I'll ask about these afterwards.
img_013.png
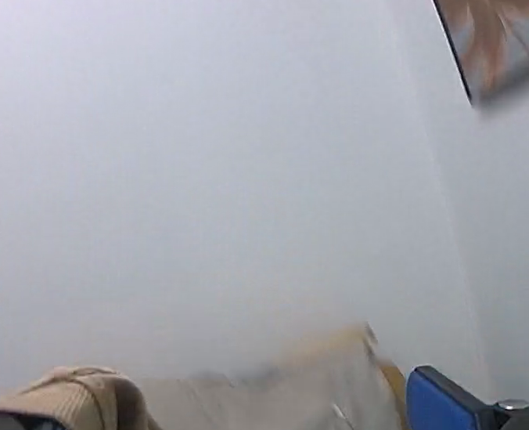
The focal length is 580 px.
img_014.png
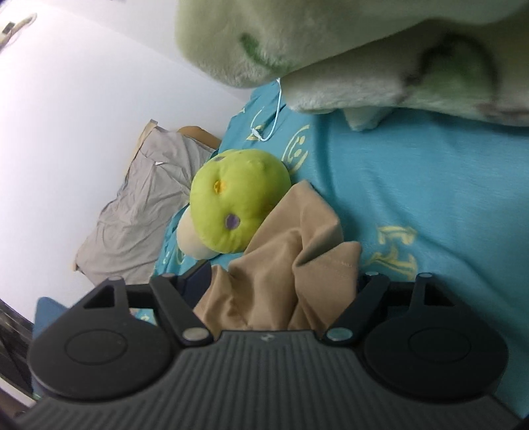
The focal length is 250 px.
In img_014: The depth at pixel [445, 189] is 0.12 m.
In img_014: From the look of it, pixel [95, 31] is 0.78 m from the camera.
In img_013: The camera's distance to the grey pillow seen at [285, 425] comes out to 1.24 m.
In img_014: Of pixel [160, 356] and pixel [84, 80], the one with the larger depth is pixel [84, 80].
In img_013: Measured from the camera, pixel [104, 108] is 1.51 m away.
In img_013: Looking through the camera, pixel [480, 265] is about 1.44 m away.
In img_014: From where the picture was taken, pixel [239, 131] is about 0.72 m away.
